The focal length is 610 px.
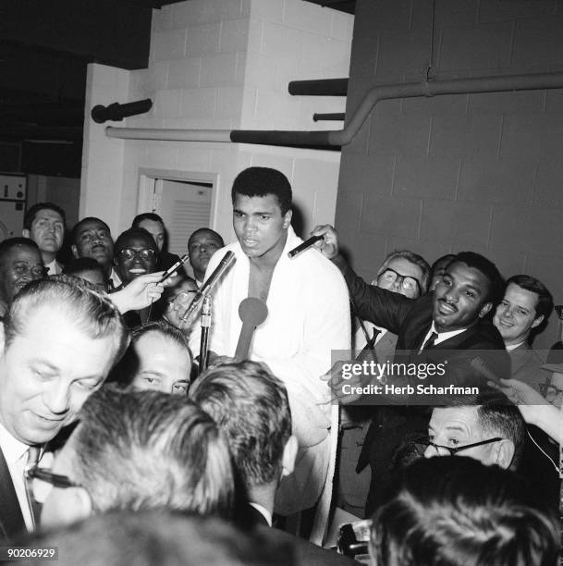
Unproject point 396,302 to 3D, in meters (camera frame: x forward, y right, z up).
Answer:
(3.22, 0.60, -0.10)

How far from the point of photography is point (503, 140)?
3.54 m

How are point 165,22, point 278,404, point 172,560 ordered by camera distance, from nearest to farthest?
point 172,560
point 278,404
point 165,22

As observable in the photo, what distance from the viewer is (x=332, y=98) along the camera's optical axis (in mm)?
5562

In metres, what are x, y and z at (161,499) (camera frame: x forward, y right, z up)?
(0.74, -0.14, -0.26)

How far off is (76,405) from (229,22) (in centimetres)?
450

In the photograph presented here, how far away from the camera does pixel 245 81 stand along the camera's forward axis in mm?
5074

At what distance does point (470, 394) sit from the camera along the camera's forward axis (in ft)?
7.16

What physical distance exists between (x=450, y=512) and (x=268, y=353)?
1634 millimetres

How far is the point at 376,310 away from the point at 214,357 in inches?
43.8

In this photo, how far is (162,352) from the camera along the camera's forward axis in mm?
2059

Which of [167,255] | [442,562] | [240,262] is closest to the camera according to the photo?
[442,562]

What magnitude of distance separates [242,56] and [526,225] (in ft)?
9.25

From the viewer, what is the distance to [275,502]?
2.49 meters

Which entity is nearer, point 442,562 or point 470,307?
point 442,562

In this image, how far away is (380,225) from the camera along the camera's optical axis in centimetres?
419

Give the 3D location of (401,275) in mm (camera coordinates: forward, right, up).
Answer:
(3598, 704, 46)

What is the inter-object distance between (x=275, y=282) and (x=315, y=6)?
3.66 meters

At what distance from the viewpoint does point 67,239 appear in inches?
272

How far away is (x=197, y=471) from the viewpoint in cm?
78

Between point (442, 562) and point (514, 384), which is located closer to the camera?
point (442, 562)

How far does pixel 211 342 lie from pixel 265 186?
0.70 metres

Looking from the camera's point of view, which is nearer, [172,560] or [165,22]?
[172,560]
